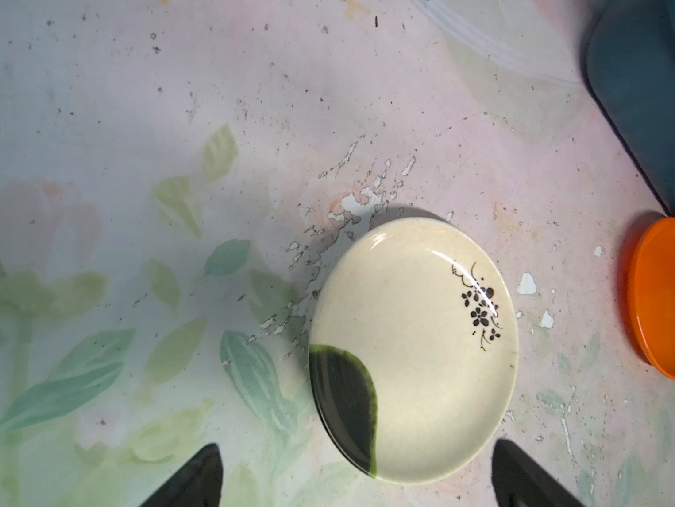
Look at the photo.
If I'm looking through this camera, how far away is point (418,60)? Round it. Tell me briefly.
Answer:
Roughly 9 inches from the viewpoint.
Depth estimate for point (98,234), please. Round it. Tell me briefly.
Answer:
About 6 inches.
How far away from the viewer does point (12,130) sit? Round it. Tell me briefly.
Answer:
Somewhere near 6 inches.
